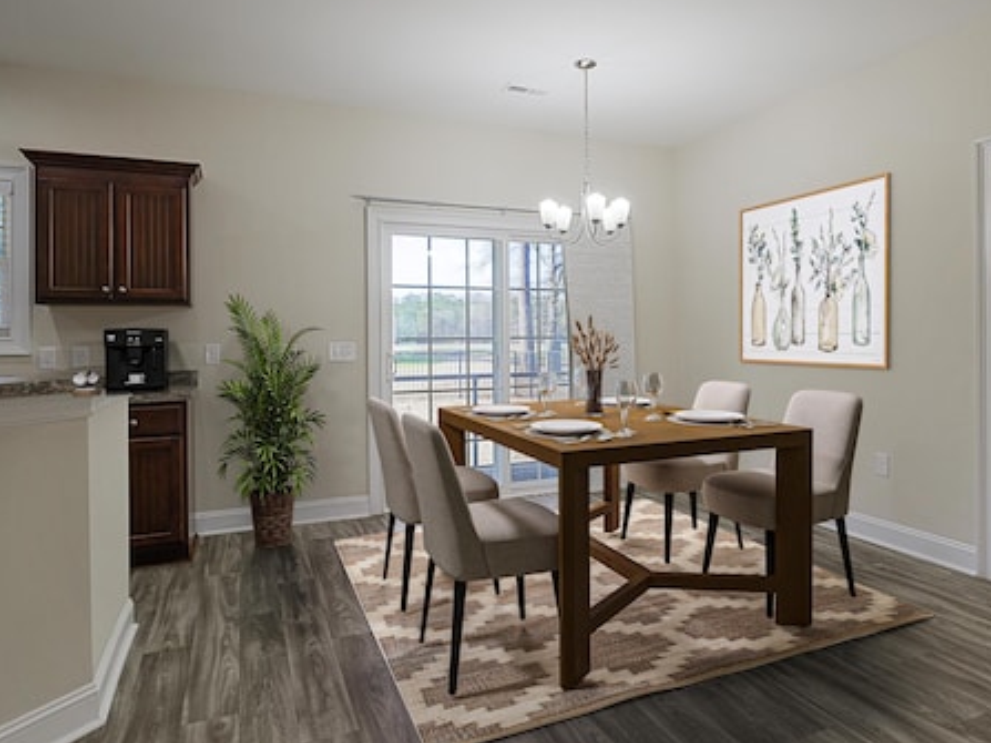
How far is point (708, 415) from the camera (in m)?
3.012
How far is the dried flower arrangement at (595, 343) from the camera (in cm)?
333.8
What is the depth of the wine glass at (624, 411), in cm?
291.8
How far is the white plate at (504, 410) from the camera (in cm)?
336.5
